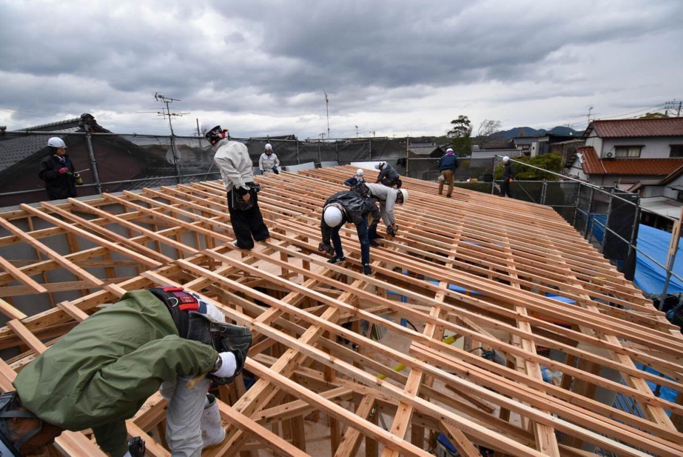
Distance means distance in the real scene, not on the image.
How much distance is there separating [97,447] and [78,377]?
0.78 m

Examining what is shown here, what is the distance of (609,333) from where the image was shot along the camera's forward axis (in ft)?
10.7

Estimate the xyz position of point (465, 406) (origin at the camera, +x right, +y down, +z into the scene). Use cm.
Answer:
(109, 155, 281)

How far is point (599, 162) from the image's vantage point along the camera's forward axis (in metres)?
23.5

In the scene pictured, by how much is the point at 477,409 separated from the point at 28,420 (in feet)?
9.75

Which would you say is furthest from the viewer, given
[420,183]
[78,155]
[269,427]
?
[420,183]

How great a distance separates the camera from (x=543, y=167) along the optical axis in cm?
2455

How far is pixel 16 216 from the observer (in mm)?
5070

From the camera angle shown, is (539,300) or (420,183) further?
(420,183)

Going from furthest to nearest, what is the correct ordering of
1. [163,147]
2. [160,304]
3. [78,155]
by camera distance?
[163,147], [78,155], [160,304]

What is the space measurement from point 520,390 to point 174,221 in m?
4.97

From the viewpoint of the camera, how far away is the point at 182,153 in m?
8.88

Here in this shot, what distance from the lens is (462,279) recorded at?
13.4 ft

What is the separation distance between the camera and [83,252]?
3.99 metres

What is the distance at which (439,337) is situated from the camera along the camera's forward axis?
10.1 ft

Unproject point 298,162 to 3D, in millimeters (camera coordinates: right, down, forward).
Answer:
(-1911, -2923, 14305)

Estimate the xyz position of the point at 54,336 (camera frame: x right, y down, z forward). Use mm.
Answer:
(-3308, 1245, 3713)

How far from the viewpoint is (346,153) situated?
16828 mm

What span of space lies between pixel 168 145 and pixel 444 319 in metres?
8.06

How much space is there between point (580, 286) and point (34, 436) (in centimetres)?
546

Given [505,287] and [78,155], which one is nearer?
[505,287]

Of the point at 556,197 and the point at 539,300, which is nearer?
the point at 539,300

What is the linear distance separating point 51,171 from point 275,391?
608 centimetres
